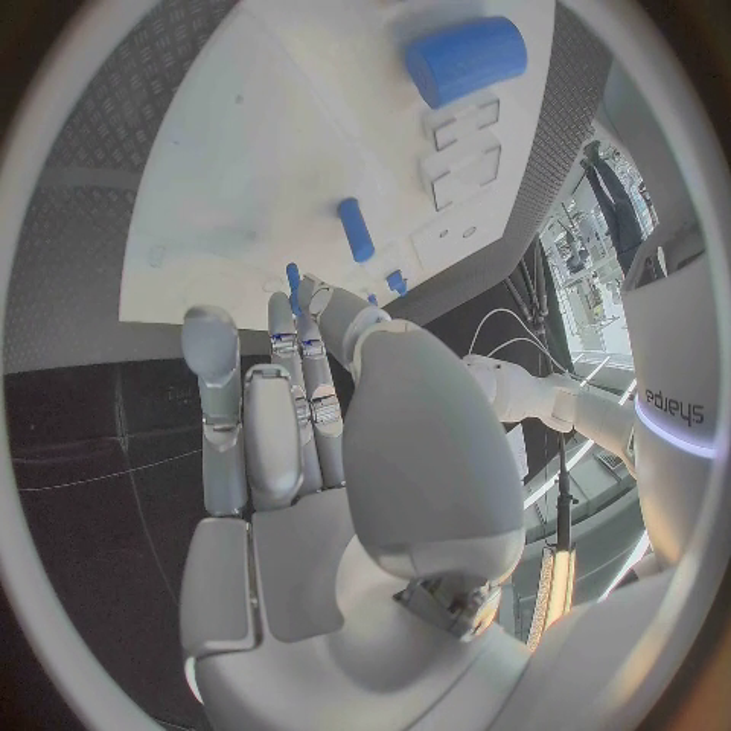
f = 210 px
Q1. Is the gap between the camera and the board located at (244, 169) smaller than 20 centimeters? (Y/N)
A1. Y

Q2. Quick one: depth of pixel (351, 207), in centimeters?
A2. That's 13.3 centimeters.

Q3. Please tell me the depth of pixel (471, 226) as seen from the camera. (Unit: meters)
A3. Depth: 0.235 meters.

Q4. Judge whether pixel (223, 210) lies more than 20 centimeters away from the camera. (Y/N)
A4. N

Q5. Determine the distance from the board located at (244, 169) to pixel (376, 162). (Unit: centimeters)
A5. Roughly 9.0 centimeters.

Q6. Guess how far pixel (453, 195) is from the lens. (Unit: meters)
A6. Looks like 0.149 meters.

